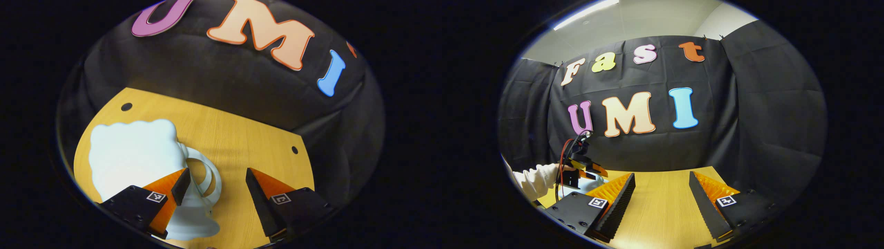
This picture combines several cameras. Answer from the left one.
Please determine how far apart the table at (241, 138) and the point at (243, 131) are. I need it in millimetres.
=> 44
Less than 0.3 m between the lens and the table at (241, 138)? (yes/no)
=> no
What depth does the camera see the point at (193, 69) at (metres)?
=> 0.341
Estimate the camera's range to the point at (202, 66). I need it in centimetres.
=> 32.6
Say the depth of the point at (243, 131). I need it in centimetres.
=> 43.6
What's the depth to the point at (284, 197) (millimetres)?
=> 65
